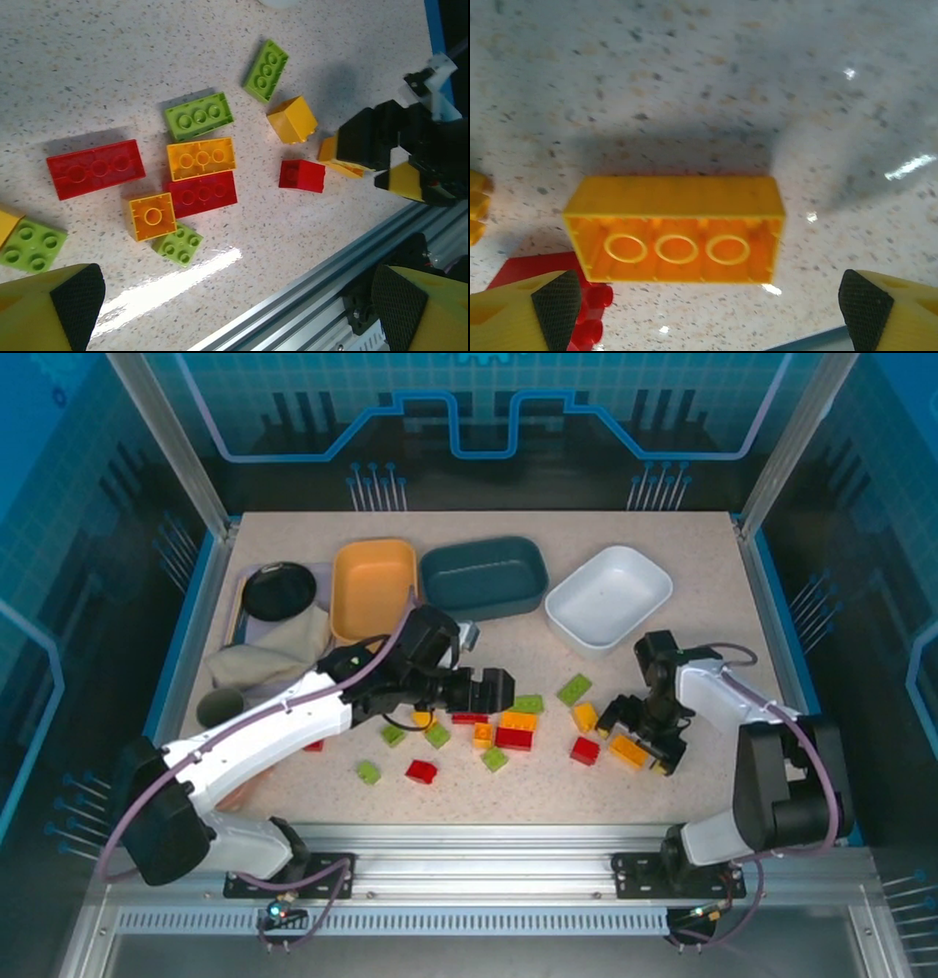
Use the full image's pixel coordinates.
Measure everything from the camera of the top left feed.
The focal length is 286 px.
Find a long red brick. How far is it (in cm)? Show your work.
Pixel: (96, 168)
Endpoints: (90, 148), (102, 188)
Apparent size = sqrt((102 - 90)**2 + (188 - 148)**2) = 42 px
Physical size ~ 3.1 cm
Distance from the camera = focal length * physical size / apparent size = 286 * 3.1 / 42 = 21.1 cm
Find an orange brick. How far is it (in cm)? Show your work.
Pixel: (201, 158)
Endpoints: (198, 141), (203, 174)
Apparent size = sqrt((203 - 198)**2 + (174 - 141)**2) = 33 px
Physical size ~ 3.0 cm
Distance from the camera = focal length * physical size / apparent size = 286 * 3.0 / 33 = 26.0 cm
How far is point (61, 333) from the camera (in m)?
0.07
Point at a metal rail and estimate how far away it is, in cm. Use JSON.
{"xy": [329, 293], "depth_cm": 36.4}
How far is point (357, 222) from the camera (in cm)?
39.2
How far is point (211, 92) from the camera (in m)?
0.28
